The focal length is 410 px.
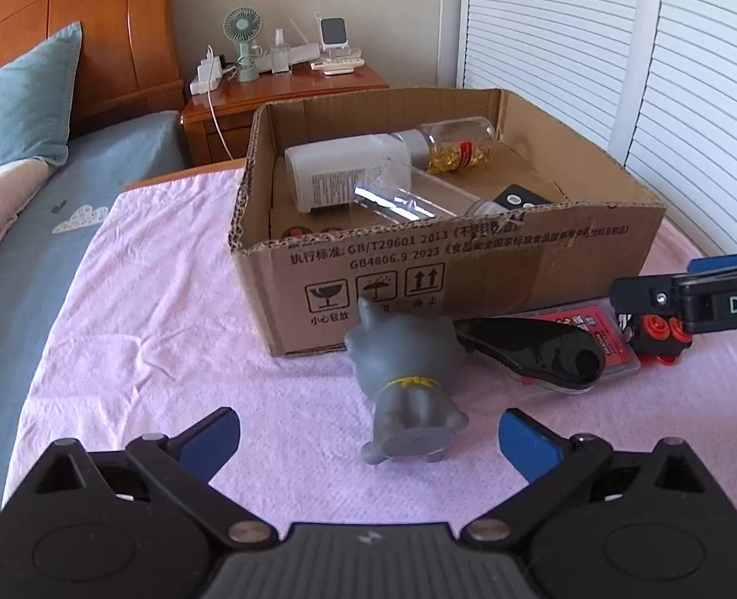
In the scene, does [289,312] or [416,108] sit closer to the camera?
[289,312]

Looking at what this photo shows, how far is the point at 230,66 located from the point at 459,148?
0.954 meters

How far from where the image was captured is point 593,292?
0.779 ft

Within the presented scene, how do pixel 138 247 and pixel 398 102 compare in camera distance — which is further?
pixel 398 102

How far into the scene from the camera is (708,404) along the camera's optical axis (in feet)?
0.602

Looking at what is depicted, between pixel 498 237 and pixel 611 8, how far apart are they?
0.686 metres

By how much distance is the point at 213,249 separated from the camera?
30.2 centimetres

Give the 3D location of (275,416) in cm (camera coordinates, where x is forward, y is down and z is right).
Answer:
(19.9, 6.0, -4.8)

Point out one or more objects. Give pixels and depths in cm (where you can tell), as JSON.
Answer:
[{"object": "pink cloth", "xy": [156, 304], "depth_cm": 26.0}, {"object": "white rectangular plastic bottle", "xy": [347, 178], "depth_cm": 27.2}, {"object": "clear tube", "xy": [402, 203]}, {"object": "open brown cardboard box", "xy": [483, 288], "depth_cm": 21.3}, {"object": "grey rubbery animal figurine", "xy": [407, 380], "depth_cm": 16.8}]

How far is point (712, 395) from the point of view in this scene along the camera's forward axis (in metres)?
0.188

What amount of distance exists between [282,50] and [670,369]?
3.561ft

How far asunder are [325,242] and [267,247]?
25mm

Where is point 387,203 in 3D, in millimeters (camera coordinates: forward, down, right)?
(241, -58, 12)

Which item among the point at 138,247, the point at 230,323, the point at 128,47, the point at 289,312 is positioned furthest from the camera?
the point at 128,47

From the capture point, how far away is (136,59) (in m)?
0.785

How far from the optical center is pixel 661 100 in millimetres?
446

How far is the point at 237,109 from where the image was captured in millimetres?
790

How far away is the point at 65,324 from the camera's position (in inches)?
9.77
